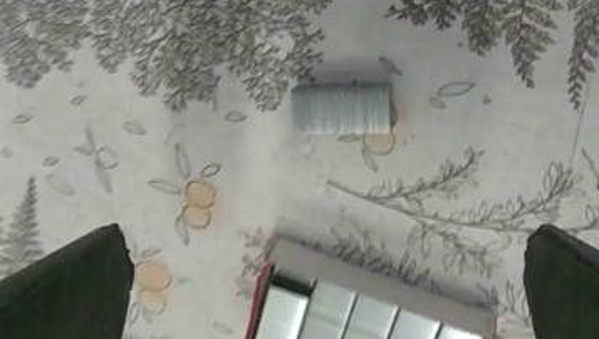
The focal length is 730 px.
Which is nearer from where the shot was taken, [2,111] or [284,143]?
[284,143]

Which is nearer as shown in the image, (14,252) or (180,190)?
(180,190)

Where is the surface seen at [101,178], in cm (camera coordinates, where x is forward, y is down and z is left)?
(22.9, 0.3, 6.2)

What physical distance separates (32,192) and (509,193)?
15.0 cm

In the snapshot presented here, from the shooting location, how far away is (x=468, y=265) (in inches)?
8.11

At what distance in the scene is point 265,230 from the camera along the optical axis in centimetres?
22.0

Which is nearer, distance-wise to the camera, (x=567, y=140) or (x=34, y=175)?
(x=567, y=140)

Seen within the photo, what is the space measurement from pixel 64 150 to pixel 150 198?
31mm

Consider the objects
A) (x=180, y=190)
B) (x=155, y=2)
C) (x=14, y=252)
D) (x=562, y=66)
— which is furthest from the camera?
(x=14, y=252)

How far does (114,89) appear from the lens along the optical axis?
0.215 m

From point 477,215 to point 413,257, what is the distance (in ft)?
0.076

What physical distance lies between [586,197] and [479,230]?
0.030m

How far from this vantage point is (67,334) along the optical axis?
0.379 feet

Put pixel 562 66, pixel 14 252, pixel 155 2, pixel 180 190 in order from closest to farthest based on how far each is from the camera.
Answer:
pixel 562 66 → pixel 155 2 → pixel 180 190 → pixel 14 252

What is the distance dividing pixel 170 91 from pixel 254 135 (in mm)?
28

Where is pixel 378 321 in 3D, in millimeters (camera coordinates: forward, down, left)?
(210, 44, -23)

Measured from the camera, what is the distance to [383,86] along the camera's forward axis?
191 mm

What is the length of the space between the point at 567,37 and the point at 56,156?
6.12 inches

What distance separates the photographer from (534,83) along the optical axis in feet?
0.594

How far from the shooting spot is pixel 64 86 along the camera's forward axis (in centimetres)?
22.0

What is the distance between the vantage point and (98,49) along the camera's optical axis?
8.34 inches

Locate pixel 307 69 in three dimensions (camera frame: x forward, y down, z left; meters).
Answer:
(0.196, -0.027, -0.002)

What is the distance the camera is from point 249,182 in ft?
0.706
